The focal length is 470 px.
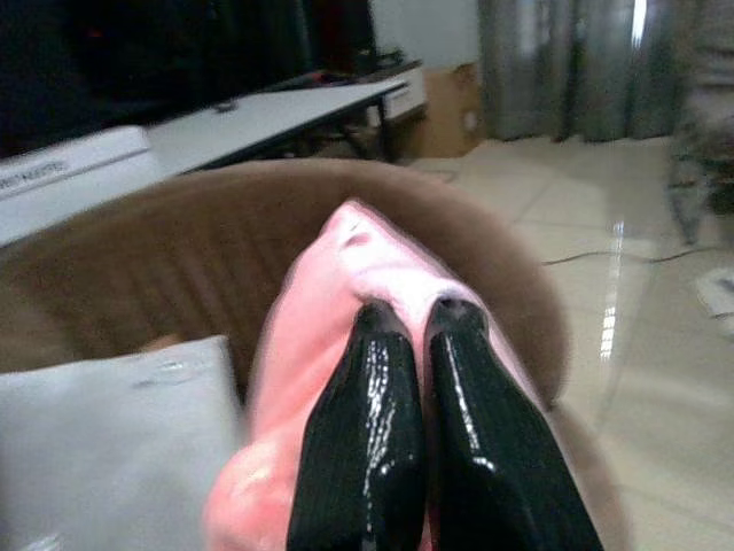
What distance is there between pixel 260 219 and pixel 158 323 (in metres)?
0.194

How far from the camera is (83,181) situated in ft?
3.037

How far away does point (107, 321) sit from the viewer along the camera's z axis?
0.595 meters

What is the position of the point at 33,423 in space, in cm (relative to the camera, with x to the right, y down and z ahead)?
(-32.6, 14.4, 45.4)

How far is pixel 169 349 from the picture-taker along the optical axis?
56.7 centimetres

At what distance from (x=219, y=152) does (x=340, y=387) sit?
2.966 feet

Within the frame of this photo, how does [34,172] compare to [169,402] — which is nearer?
[169,402]

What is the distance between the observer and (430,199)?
61.8cm

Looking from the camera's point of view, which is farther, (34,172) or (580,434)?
(34,172)

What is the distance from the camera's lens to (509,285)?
1.829 ft

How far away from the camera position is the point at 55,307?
0.576 metres

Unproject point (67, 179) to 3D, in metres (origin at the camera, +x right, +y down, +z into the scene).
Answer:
(-0.626, -0.196, 0.967)

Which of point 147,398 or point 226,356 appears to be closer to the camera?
point 147,398

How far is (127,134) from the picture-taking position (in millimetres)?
1049

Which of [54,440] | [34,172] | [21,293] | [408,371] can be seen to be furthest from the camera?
[34,172]

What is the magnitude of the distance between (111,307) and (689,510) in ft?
3.212

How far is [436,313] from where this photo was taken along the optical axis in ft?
0.283

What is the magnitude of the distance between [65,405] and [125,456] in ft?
0.315

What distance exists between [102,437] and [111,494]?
6.2cm

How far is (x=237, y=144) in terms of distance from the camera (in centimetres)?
92.2

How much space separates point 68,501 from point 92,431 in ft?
0.211

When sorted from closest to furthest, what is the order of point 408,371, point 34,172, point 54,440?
1. point 408,371
2. point 54,440
3. point 34,172

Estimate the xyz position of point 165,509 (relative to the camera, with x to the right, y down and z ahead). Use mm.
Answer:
(-170, 195, 389)
